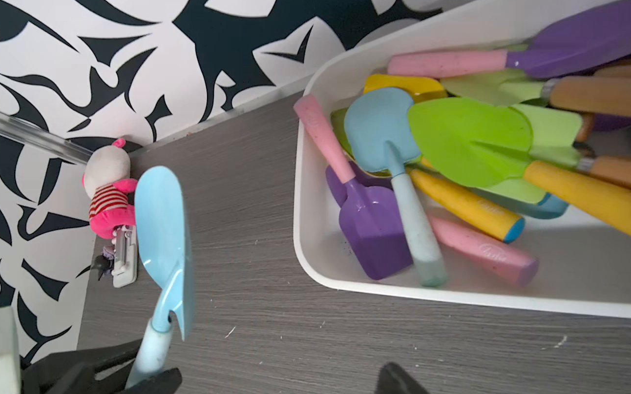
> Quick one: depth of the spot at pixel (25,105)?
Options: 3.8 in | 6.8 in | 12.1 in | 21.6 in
21.6 in
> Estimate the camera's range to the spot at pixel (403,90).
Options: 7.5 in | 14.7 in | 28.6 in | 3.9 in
14.7 in
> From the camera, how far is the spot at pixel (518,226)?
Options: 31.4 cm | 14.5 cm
31.4 cm
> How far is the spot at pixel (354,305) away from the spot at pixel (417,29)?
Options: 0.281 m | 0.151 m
0.281 m
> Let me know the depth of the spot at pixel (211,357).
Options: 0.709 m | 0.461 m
0.461 m
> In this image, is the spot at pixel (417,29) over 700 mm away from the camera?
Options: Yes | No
No
